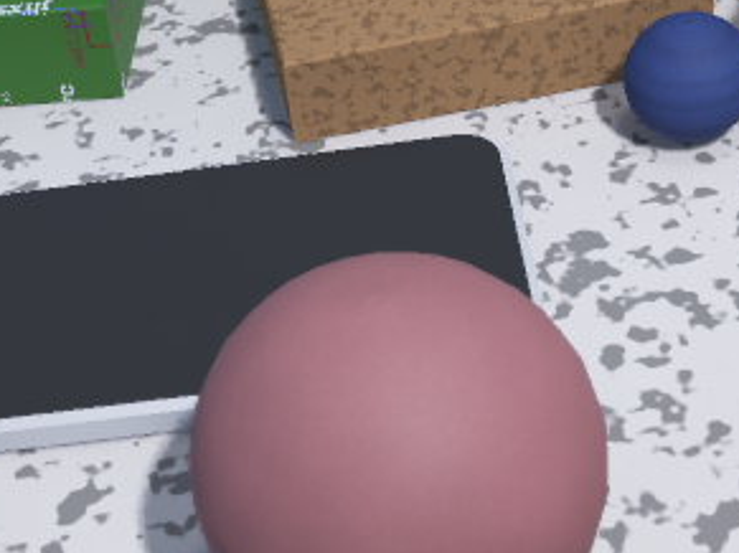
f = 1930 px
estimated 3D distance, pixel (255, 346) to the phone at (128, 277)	10.6 cm.
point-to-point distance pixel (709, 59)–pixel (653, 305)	5.7 cm.
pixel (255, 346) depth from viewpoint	29.4 cm.
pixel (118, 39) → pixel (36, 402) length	12.1 cm.
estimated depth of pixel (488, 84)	43.8 cm.
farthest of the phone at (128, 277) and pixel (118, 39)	Pixel (118, 39).
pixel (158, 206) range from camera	41.3 cm.
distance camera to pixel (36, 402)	36.8 cm.
